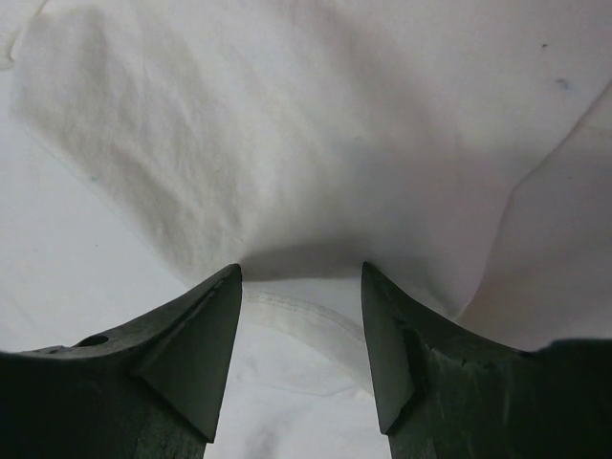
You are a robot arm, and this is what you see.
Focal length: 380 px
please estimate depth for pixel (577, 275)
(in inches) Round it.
about 5 in

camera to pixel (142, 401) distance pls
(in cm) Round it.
about 7 cm

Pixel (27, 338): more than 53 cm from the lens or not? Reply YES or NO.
NO

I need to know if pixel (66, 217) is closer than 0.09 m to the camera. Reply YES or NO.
NO

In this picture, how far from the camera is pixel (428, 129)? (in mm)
about 117 mm

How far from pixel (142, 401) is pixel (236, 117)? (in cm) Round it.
about 10 cm

